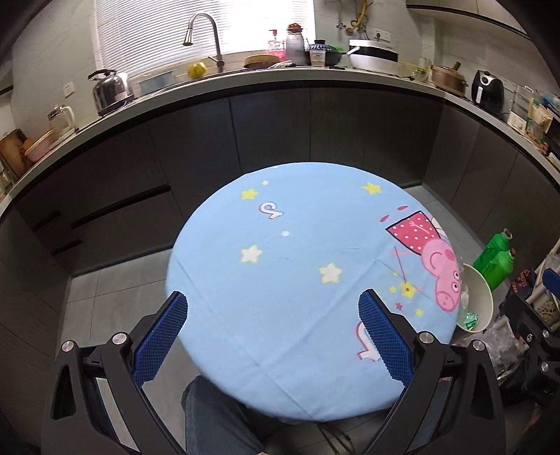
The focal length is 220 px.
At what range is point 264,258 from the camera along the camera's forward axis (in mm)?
359

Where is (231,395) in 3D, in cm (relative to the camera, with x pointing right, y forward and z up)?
(-5.4, 21.3, -20.2)

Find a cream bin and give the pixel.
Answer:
(481, 298)

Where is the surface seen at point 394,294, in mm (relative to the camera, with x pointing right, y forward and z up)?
(186, 289, -92)

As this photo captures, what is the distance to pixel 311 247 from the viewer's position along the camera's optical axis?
368mm

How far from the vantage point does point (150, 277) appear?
101.5 centimetres

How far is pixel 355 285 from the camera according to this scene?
31.0 centimetres

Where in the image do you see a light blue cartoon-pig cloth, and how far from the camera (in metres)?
[298, 273], 0.334 metres

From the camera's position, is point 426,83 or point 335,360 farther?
point 426,83

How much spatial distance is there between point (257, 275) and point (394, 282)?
0.224 m

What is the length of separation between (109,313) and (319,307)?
115.5cm

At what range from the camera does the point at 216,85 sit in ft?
2.096

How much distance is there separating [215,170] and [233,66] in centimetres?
71.5

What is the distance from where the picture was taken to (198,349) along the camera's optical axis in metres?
0.255

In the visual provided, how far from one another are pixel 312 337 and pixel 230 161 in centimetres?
81.8

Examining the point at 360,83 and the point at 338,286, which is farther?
the point at 360,83

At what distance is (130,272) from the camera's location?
1.038 metres

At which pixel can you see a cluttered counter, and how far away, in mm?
(280, 75), 675 mm

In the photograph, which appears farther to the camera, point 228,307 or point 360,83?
point 360,83

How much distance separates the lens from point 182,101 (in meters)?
0.645
